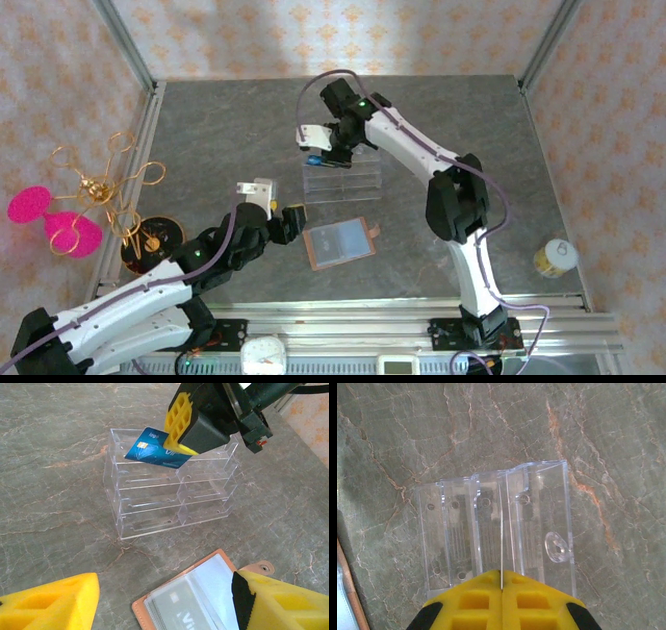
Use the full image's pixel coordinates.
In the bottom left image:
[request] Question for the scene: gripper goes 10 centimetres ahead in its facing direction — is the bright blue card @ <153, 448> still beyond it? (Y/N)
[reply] Y
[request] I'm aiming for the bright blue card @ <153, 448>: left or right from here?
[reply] left
